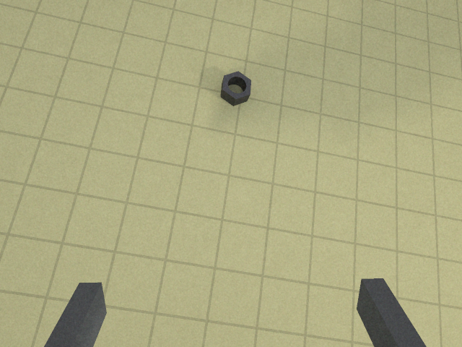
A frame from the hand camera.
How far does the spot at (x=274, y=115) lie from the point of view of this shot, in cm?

Approximately 26.0 cm.

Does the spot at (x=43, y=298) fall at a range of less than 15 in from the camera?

Yes.

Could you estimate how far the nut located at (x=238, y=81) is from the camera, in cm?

Approximately 25.7 cm.

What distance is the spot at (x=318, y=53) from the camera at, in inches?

Approximately 11.1 in.

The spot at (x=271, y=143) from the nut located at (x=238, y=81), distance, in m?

Approximately 0.050 m.

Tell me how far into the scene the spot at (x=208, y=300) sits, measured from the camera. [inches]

Approximately 8.4 in.

